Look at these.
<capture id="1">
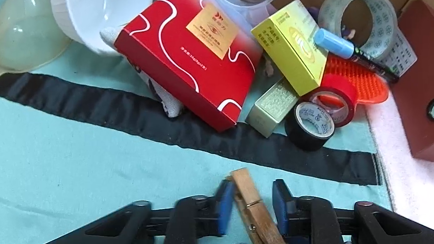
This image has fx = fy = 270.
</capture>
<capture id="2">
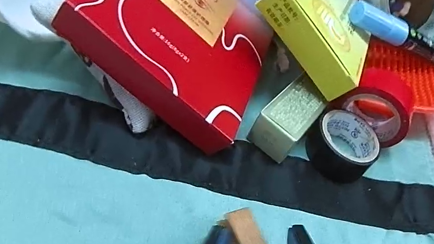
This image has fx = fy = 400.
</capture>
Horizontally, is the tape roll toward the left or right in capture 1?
Right.
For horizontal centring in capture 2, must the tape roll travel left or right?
Left.
